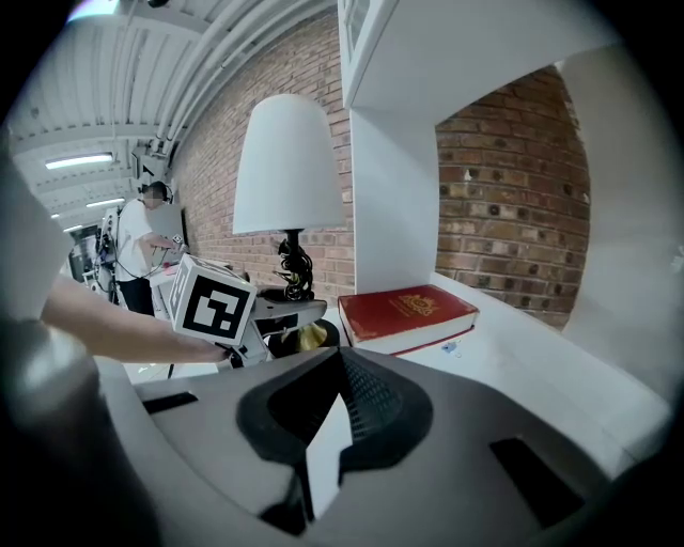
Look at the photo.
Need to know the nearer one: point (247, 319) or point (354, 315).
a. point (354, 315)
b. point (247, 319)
b

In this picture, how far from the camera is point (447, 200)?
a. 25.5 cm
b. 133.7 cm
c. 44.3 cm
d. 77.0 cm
c

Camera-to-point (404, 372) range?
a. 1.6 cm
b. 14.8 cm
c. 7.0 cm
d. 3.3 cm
c

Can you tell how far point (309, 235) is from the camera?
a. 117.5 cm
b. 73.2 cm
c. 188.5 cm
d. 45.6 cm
b

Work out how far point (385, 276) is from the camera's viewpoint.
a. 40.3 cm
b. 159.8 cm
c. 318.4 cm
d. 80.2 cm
a

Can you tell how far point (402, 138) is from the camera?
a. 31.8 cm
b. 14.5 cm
a

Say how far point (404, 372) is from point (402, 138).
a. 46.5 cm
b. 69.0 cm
a

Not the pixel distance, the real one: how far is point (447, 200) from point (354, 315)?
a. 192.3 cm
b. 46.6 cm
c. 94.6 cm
b

